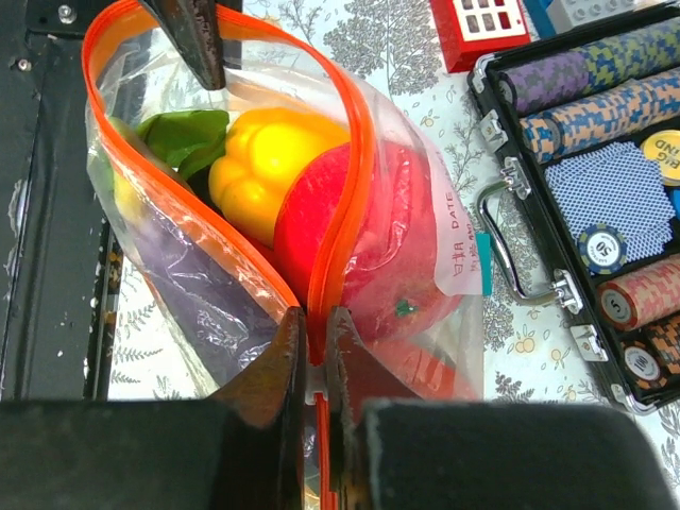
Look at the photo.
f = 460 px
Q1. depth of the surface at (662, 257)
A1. Seen from the camera, the surface at (662, 257) lies at a depth of 0.378 meters.

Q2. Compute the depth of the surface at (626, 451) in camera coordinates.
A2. The camera sees the surface at (626, 451) at a depth of 0.032 meters.

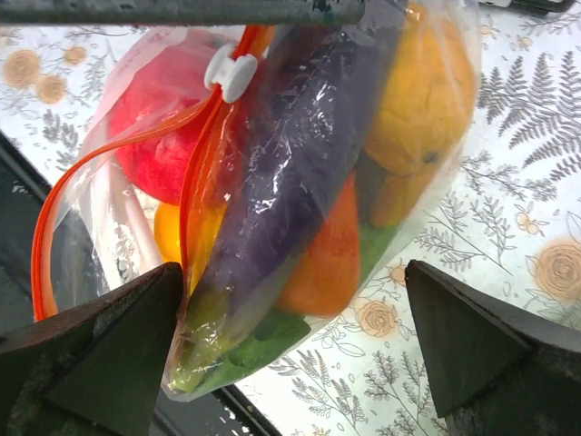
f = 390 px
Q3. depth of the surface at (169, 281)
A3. Seen from the camera, the surface at (169, 281) lies at a depth of 0.134 meters.

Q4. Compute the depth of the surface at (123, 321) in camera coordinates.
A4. The camera sees the surface at (123, 321) at a depth of 0.100 meters.

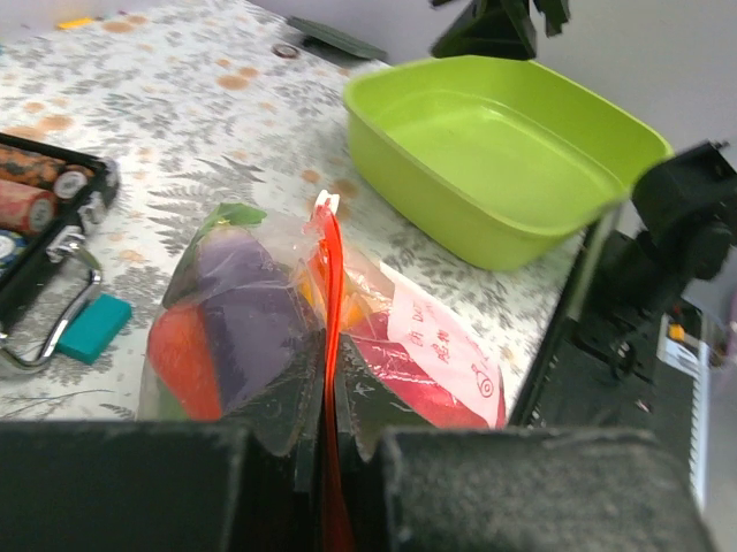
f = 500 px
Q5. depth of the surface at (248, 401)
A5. Seen from the camera, the surface at (248, 401) lies at a depth of 0.089 meters.

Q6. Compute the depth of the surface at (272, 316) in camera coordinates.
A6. The camera sees the surface at (272, 316) at a depth of 0.162 meters.

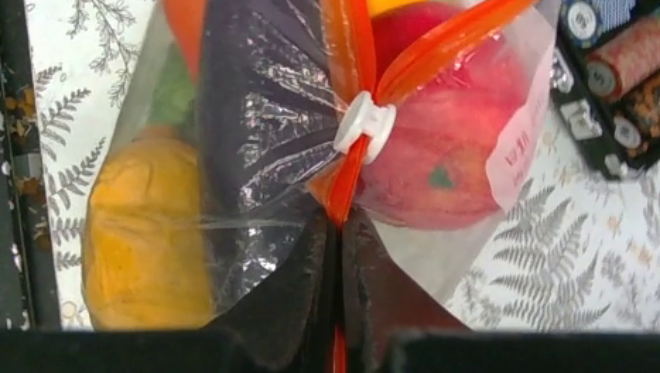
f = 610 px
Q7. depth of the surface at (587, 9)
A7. Seen from the camera, the surface at (587, 9) lies at a depth of 0.445 meters.

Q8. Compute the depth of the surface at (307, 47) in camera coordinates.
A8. The camera sees the surface at (307, 47) at a depth of 0.149 meters.

